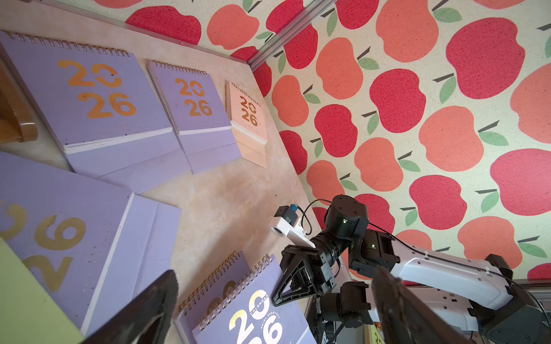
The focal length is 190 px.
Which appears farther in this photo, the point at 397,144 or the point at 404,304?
the point at 397,144

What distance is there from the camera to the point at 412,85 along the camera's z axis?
58.3 cm

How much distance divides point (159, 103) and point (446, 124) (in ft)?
2.48

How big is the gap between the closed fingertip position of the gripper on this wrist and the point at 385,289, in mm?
51

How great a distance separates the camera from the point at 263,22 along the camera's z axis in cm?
60.3

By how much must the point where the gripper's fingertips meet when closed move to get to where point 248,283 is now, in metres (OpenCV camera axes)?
(-0.036, 0.111, 0.192)

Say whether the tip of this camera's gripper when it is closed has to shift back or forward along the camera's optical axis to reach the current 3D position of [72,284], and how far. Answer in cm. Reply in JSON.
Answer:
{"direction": "forward", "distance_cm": 10.0}

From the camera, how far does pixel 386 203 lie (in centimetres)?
70.3

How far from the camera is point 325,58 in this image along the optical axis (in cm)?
66.9

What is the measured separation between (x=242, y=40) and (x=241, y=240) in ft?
1.91

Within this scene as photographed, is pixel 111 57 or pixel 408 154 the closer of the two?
pixel 111 57

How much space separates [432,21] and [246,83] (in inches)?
21.89

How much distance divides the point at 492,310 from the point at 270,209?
1.540ft

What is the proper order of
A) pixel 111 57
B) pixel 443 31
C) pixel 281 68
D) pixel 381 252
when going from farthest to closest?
pixel 281 68 > pixel 443 31 > pixel 381 252 > pixel 111 57

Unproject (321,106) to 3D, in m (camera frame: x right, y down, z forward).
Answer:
(0.185, -0.217, 0.716)

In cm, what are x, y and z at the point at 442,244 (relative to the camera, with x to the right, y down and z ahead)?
(58.7, 24.6, 66.2)

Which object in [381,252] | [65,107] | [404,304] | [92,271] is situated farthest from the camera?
[381,252]

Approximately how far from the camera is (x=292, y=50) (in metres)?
0.71

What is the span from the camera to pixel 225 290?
329 millimetres

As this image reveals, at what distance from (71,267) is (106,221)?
0.05 meters

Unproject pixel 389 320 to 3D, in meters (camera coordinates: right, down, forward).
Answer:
(0.050, 0.061, 0.082)

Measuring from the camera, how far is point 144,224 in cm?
26.8

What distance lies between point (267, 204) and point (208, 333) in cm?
30.4

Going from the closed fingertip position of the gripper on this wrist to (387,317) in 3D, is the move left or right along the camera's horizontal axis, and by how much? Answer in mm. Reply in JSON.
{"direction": "right", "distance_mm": 49}

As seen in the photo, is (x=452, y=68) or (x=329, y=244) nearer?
(x=329, y=244)

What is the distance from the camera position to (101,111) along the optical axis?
0.869ft

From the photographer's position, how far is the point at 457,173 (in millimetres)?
590
